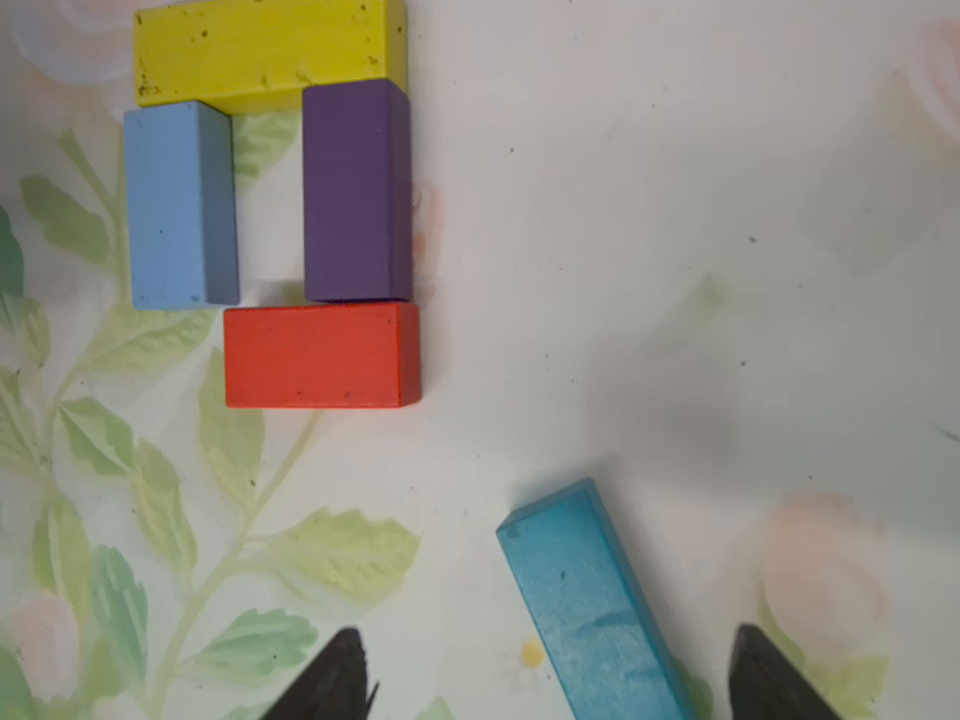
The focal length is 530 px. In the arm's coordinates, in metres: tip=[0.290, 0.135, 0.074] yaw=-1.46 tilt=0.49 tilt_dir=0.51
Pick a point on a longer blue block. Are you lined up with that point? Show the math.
Longer blue block: pixel (603, 637)
Going straight down, the gripper lands at: (589, 534)
Gap right in the image ≈ 0.004 m
Gap up in the image ≈ -0.026 m
Image right, in the arm's axes = (cos(yaw), sin(yaw)) = (cos(-1.46), sin(-1.46)) = (0.111, -0.994)
Image up, in the arm's axes = (-sin(yaw), cos(yaw)) = (0.994, 0.111)
Move = gap right × image right + gap up × image up = 0.004 × (0.111, -0.994) + (-0.026) × (0.994, 0.111) = (-0.025, -0.007) m
Goal = tip + move = (0.290, 0.135) + (-0.025, -0.007) = (0.265, 0.128) m
Length of the move = √((-0.025)² + (-0.007)²) = 0.026 m
Lined up (within 0.02 m)? 0.026 ≥ 0.02, so no
